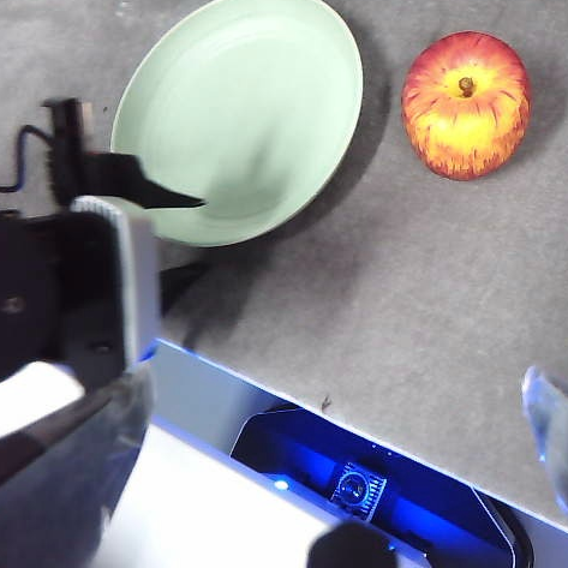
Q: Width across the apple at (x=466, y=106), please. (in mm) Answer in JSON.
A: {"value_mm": 67}
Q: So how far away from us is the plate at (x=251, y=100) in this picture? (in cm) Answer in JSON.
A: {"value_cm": 41.4}
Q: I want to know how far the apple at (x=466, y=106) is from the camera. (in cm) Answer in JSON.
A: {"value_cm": 27.6}
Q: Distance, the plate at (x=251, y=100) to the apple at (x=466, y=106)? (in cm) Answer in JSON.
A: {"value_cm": 19.7}
